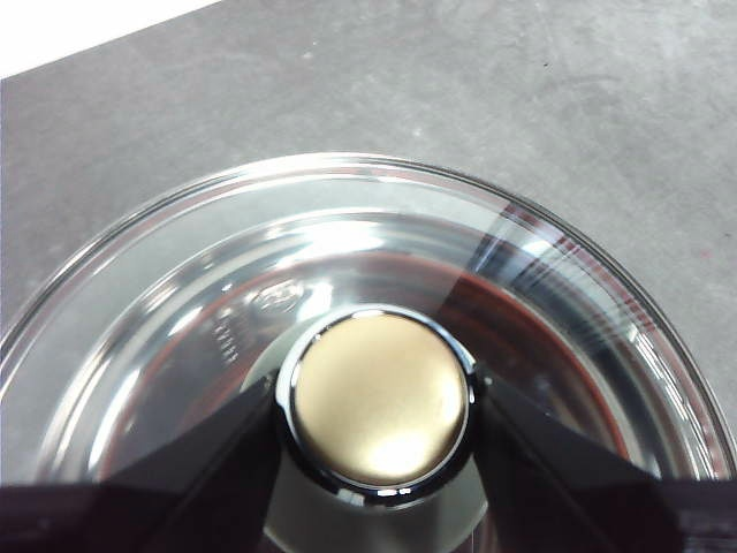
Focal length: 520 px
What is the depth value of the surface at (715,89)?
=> about 56.8 centimeters
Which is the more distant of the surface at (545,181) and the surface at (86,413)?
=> the surface at (545,181)
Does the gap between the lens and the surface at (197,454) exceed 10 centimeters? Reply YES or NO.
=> NO
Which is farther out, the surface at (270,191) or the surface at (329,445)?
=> the surface at (270,191)
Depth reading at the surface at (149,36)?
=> about 54.8 centimeters
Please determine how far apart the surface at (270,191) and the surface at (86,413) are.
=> about 9.9 centimeters
